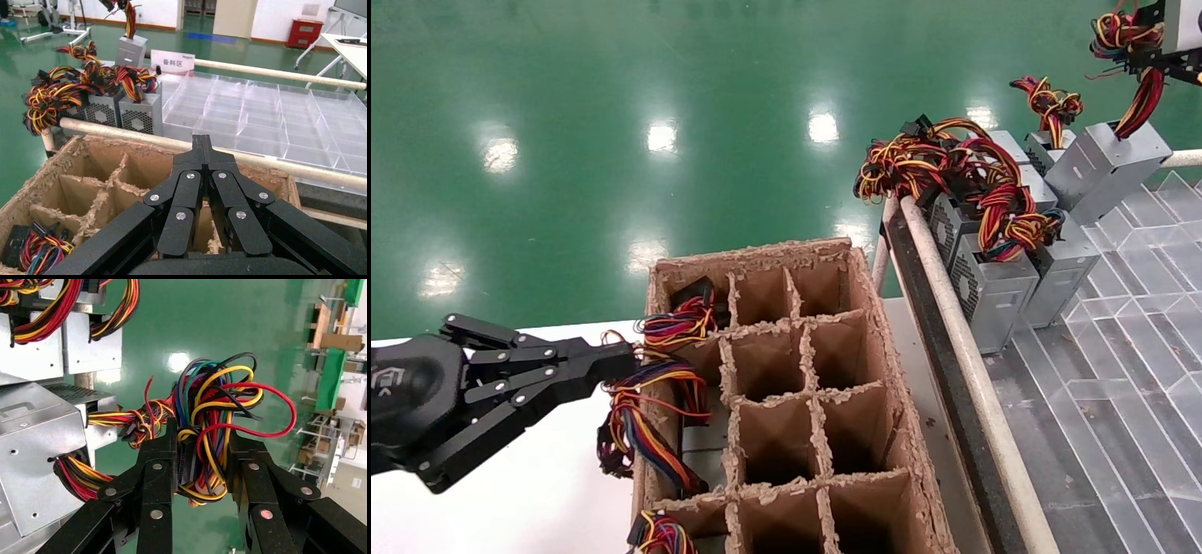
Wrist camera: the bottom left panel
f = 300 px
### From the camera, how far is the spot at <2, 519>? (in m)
Approx. 0.394m

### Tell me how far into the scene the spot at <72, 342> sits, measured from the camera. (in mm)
Approx. 304mm

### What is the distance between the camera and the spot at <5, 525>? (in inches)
Approx. 15.8in

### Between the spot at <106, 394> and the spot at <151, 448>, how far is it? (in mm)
Approx. 260mm

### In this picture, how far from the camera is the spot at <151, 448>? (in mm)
Approx. 126mm

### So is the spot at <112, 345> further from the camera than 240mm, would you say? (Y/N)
Y

